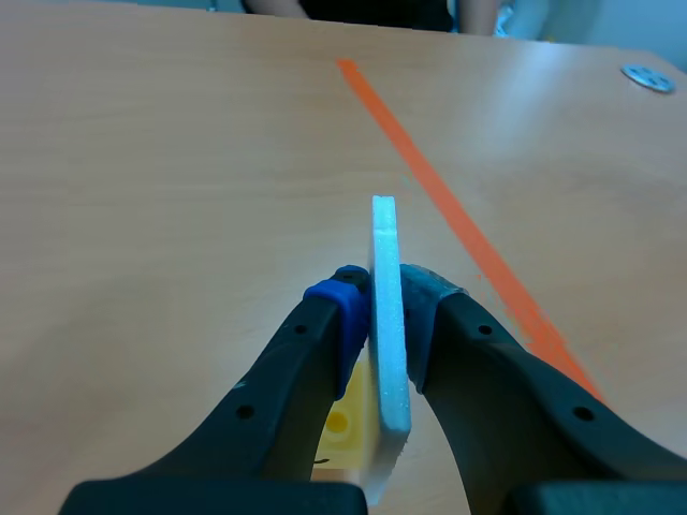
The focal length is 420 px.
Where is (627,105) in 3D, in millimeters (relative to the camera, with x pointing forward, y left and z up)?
(505, -339, 195)

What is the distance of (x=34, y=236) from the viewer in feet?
0.67

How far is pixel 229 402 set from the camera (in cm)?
6.9

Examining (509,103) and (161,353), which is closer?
(161,353)

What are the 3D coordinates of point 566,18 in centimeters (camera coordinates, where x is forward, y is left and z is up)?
(172.6, -90.5, 102.6)

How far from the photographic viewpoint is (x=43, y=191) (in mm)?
224

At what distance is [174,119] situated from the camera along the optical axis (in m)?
0.29

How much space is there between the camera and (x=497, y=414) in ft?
0.26

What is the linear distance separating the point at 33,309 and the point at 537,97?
0.48m

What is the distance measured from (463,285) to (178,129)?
212 mm

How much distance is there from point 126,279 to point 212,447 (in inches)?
6.57

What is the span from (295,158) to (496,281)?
0.508 ft

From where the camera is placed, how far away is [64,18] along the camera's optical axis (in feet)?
1.12

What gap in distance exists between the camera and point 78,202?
0.737 ft

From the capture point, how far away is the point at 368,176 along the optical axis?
295 mm

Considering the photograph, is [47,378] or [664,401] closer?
[47,378]

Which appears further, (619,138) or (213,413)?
(619,138)
